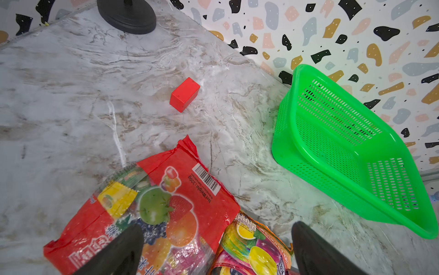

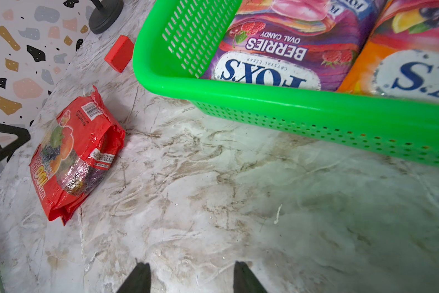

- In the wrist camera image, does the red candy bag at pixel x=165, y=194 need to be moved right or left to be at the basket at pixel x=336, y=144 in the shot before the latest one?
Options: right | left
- right
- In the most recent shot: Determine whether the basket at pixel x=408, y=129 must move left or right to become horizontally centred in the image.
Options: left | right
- left
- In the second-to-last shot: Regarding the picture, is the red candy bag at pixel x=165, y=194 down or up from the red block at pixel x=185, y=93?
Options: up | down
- down
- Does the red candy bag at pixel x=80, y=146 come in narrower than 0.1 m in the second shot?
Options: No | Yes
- No
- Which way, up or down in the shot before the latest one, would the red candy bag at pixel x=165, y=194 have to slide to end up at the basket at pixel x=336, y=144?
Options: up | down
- up
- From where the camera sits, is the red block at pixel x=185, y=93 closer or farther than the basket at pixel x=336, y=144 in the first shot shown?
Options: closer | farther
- closer
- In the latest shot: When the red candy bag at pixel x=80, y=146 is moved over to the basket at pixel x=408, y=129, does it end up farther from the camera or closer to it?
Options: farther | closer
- closer
